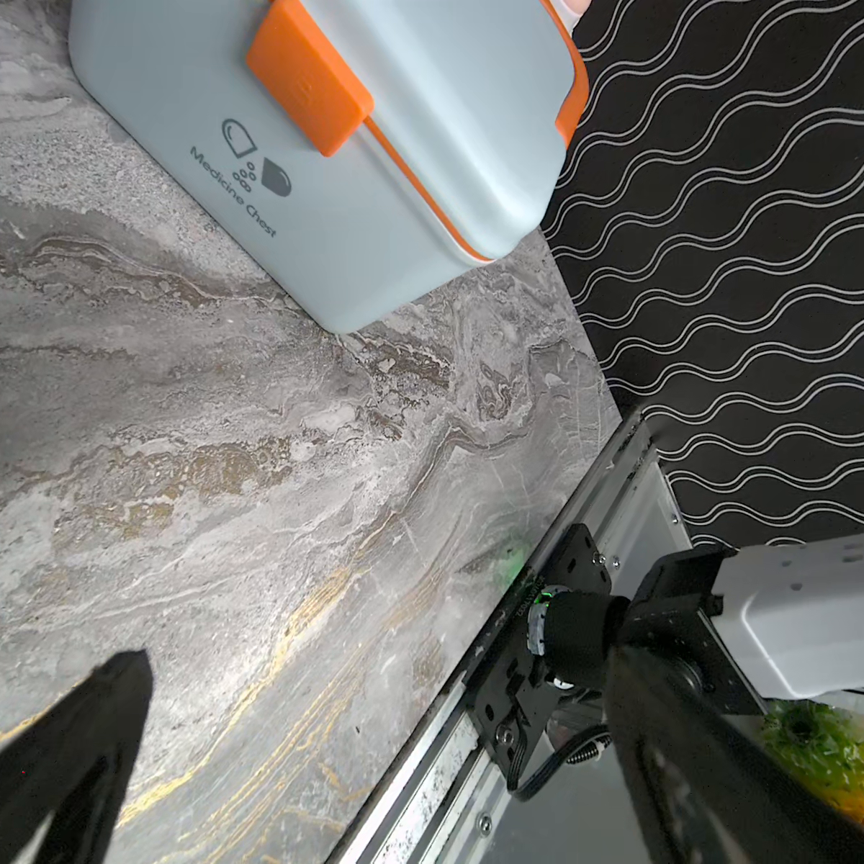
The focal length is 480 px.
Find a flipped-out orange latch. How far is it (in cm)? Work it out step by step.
Position in the image: (300, 67)
Opposite edges: (275, 99), (337, 52)
Size in pixels = √((337 − 275)² + (99 − 52)²) = 78 px
Actual size ≈ 3.1 cm
Depth = focal length × actual size ÷ size in pixels = 480 × 3.1 ÷ 78 = 19.1 cm
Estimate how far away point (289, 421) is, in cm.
28.7
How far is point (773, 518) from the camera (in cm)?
53.3
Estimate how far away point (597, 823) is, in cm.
38.9
